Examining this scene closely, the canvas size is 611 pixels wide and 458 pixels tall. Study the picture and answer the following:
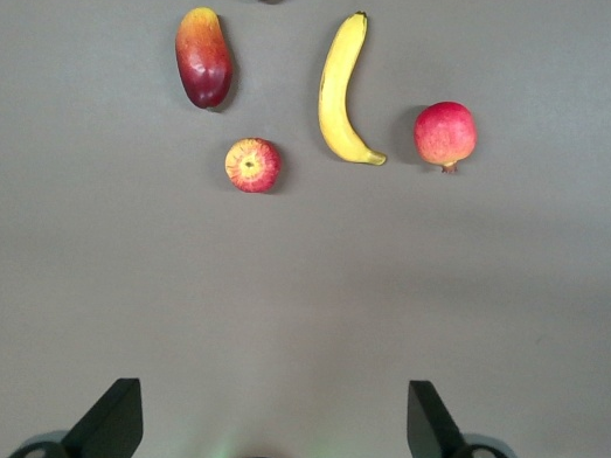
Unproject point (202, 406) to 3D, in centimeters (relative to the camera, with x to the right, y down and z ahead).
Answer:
(-16.4, 28.3, 71.7)

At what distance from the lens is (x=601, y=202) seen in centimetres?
61.2

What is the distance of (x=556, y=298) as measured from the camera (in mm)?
645

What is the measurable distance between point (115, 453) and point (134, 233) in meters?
0.572

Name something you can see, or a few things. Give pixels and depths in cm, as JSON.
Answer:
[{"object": "apple", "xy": [251, 164], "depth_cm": 57.1}, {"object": "banana", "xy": [344, 92], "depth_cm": 57.7}]

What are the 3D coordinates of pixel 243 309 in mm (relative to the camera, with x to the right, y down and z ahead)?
(-93, 120, 679)

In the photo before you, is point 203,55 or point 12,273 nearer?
point 203,55

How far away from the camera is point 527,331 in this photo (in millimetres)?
658

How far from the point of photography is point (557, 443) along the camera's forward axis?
693mm

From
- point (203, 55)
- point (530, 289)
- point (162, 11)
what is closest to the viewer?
point (203, 55)

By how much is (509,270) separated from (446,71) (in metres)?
0.289

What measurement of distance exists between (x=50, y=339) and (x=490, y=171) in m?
0.708

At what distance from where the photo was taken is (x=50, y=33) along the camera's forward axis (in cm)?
61.2

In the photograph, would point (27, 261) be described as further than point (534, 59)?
Yes

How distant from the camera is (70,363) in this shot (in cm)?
71.6

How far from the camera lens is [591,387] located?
26.39 inches

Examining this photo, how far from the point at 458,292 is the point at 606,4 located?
413 mm

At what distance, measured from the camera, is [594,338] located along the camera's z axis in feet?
2.146
